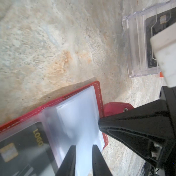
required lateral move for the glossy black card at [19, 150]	left
